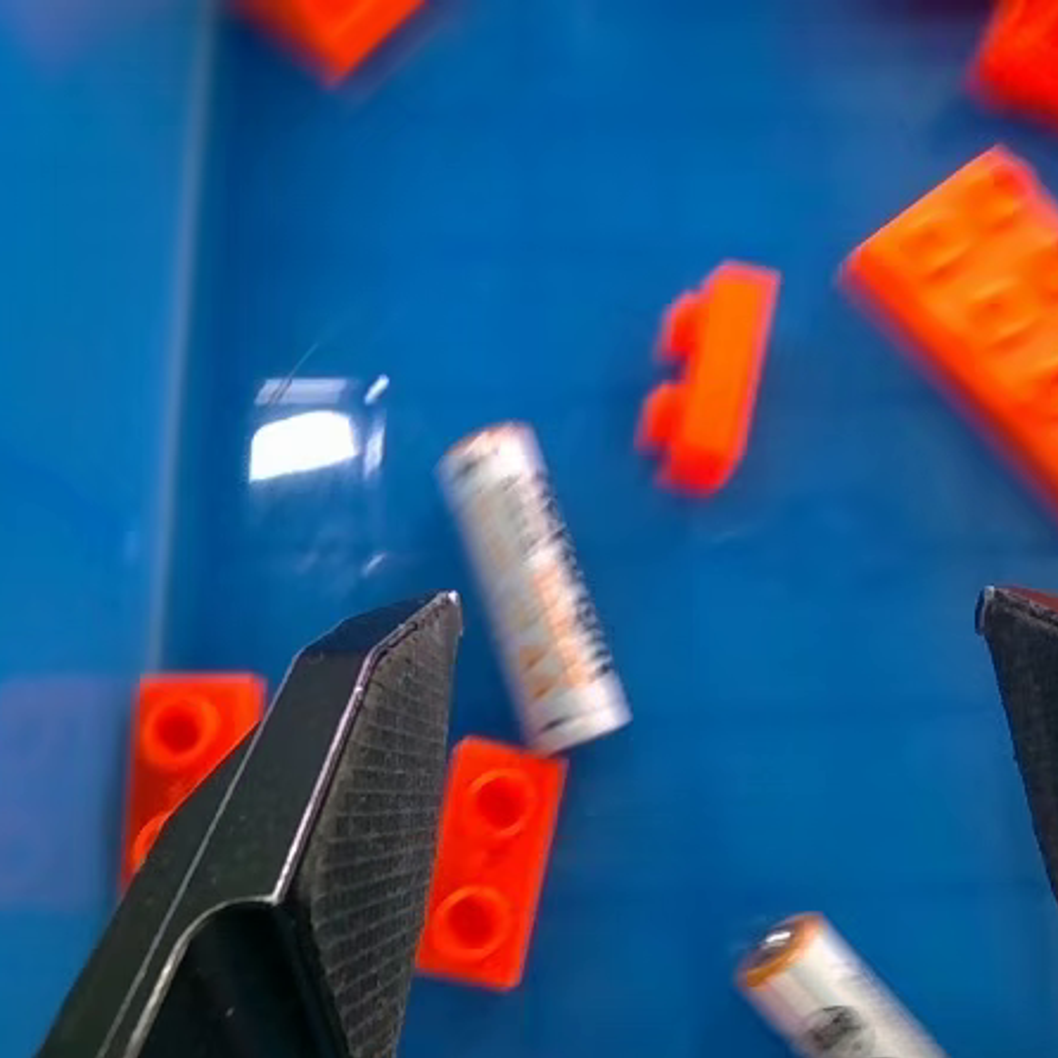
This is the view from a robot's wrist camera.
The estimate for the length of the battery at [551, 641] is 5 centimetres.
